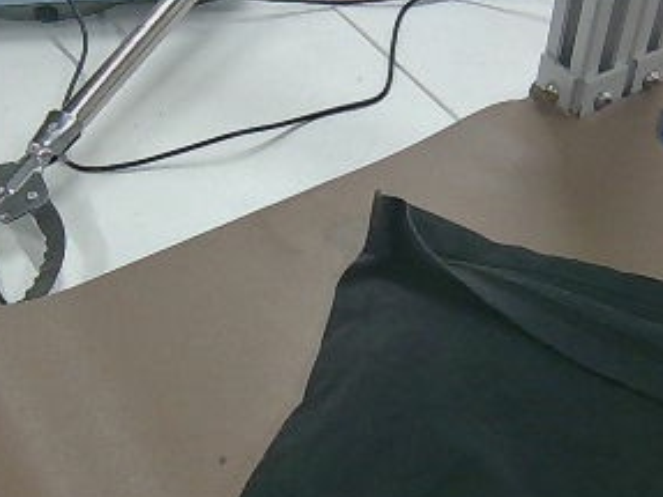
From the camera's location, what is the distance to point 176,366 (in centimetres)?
44.5

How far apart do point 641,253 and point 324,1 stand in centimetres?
41.1

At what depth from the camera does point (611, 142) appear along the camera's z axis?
0.54 meters

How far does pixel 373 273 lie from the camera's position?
47.7cm

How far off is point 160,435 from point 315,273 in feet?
0.35

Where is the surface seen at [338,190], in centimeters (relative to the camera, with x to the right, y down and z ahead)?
(0.3, -2.8, 52.2)

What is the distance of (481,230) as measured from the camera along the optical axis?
503 mm

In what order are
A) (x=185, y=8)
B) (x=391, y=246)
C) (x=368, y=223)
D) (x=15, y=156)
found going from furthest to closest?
(x=185, y=8) > (x=15, y=156) > (x=368, y=223) > (x=391, y=246)

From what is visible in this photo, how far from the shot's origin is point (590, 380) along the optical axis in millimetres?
434

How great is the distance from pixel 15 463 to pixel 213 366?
0.291 ft

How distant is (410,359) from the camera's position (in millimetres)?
441

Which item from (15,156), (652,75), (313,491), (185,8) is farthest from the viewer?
(185,8)

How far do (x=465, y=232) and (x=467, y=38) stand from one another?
33.7 cm

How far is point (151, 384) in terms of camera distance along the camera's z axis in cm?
43.8

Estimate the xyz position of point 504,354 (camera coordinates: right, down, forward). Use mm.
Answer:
(71, 44, 442)

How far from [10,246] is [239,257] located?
21.1 centimetres

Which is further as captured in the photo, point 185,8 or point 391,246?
point 185,8

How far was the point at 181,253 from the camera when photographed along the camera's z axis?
491 mm

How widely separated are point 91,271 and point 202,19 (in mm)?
263

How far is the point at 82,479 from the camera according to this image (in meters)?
0.41

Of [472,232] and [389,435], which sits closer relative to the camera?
[389,435]

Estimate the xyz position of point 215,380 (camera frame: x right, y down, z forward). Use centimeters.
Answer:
(-4.8, 5.4, 44.0)

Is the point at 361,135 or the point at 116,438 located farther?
the point at 361,135
